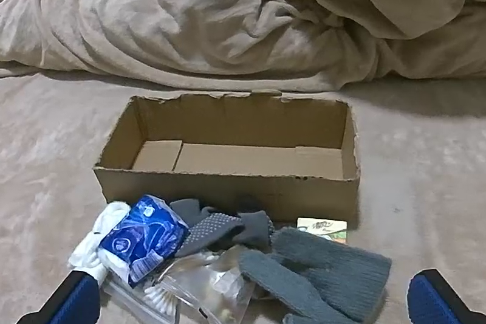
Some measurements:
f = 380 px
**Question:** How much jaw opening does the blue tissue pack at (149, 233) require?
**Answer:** around 0.061 metres

